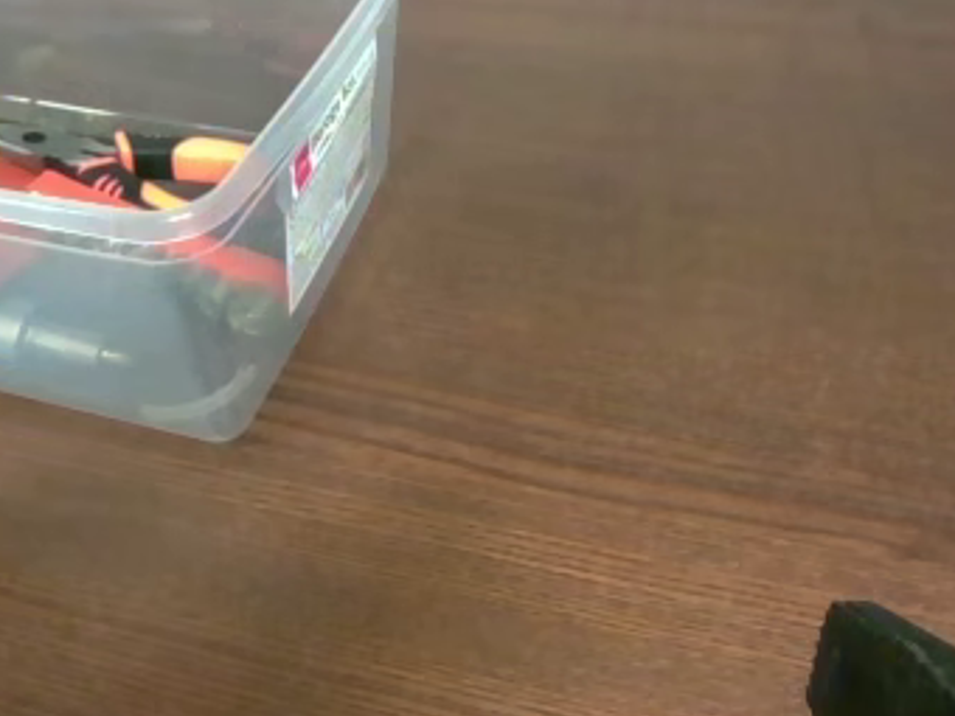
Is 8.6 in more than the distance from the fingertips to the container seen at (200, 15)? no
